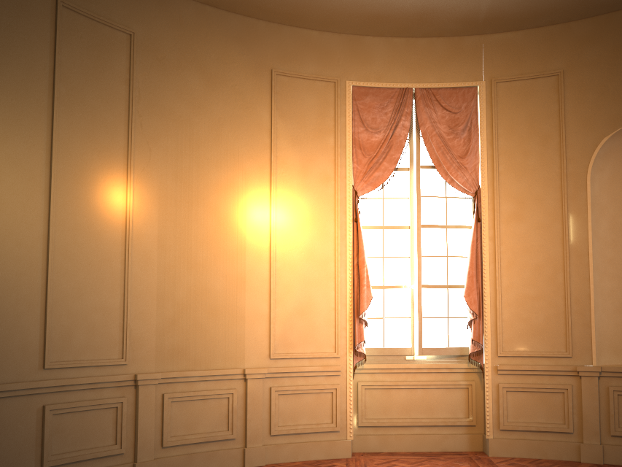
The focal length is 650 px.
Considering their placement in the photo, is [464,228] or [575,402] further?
[464,228]

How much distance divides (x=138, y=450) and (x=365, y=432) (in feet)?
7.49

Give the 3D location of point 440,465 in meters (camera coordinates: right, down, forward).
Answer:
(1.17, 2.11, 5.69)

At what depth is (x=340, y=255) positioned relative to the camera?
643cm

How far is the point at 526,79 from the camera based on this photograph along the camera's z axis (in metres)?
6.47

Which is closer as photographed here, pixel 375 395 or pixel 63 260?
pixel 63 260

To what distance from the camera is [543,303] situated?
610 cm

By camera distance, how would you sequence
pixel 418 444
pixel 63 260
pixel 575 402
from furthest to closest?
pixel 418 444
pixel 575 402
pixel 63 260

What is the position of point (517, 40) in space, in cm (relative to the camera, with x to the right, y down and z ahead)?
(210, -196, 656)

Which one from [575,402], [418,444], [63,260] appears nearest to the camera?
[63,260]

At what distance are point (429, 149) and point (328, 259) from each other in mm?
1552

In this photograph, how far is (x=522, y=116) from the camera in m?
6.44

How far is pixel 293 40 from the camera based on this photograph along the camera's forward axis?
6.63 meters

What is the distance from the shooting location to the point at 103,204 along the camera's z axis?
5.39 meters

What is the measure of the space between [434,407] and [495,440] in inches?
27.3

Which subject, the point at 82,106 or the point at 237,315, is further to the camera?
the point at 237,315

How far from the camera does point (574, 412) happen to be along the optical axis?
5834 millimetres

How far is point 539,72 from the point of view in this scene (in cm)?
643

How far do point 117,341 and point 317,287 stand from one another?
194 cm

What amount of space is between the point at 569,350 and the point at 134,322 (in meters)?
3.95

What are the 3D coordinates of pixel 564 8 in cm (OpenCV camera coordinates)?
(241, -213, 610)

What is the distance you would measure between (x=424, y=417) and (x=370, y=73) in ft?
11.7

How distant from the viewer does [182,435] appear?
18.4ft
